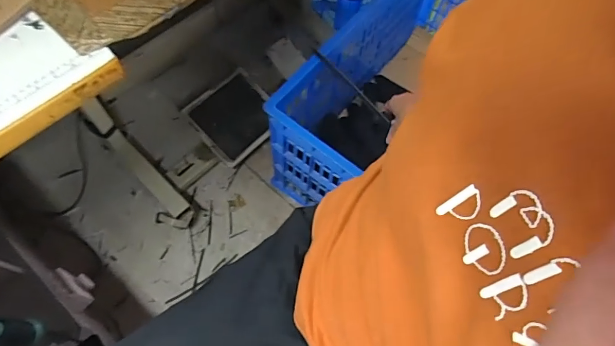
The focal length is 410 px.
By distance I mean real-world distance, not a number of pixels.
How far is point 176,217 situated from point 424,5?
1045 millimetres

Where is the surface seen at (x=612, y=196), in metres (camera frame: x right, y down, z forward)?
(0.142, 0.011, 0.191)

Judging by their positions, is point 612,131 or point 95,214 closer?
point 612,131

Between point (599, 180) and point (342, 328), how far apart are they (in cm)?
27.7

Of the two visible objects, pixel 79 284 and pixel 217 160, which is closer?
pixel 79 284

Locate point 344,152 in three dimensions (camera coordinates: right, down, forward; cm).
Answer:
(10.2, -5.6, 113.2)

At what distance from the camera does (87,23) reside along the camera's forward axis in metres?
0.55

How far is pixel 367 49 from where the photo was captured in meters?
1.27

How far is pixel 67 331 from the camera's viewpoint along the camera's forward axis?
85.6 centimetres

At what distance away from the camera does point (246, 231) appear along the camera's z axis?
120.7cm

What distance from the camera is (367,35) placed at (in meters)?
1.21

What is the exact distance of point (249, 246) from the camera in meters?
1.19

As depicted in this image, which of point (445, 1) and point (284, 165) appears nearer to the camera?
point (284, 165)

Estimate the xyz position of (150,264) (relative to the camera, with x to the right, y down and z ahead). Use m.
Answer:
(-0.443, 0.259, 1.154)

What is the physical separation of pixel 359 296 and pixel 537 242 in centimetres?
19.3

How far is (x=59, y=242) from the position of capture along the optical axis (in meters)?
1.12

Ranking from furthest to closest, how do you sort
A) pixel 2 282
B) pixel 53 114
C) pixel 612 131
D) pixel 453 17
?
pixel 2 282, pixel 53 114, pixel 453 17, pixel 612 131

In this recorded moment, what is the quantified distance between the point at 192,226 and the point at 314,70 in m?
0.59

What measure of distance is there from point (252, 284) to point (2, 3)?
490 millimetres

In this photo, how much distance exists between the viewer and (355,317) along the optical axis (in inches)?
15.23

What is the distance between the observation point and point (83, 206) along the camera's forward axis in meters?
1.20

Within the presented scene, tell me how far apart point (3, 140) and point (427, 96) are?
502 millimetres

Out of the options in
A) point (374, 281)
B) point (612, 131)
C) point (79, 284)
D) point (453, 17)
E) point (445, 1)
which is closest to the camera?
point (612, 131)
